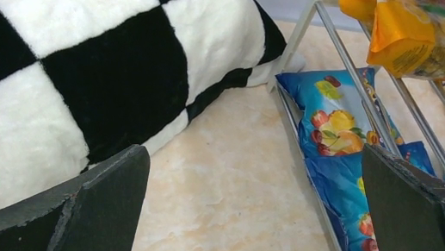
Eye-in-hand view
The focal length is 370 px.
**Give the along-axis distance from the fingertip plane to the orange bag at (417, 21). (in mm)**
229

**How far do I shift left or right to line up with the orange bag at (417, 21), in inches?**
right 6.5

